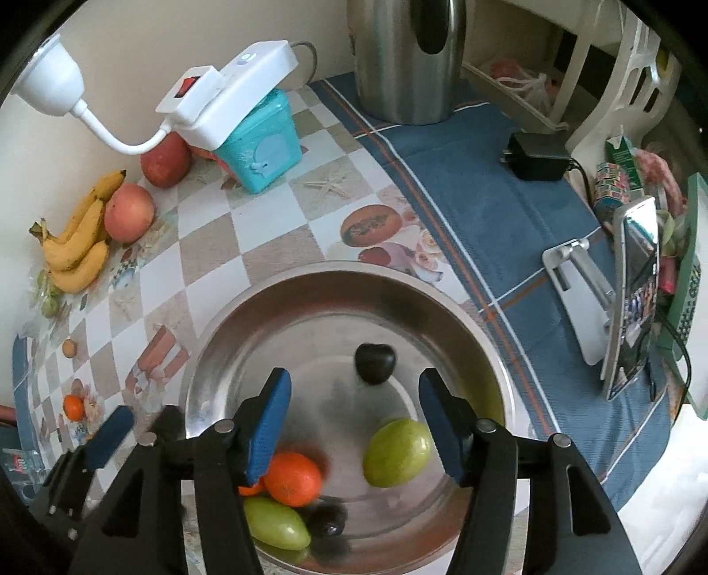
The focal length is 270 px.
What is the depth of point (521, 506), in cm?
14.3
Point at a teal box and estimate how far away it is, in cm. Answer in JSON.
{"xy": [261, 148], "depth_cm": 20.5}
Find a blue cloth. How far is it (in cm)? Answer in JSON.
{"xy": [502, 220], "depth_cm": 21.4}
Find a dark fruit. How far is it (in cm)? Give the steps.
Location: (375, 360)
Edge pixels: (354, 364), (395, 364)
Size in pixels = 395 - 354 = 41 px
Real size: about 2.7 cm
Distance = focal length * real size / size in pixels = 270 * 2.7 / 41 = 17.8 cm
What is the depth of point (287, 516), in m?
0.141
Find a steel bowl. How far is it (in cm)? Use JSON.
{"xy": [305, 320], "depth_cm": 20.3}
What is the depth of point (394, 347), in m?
0.192
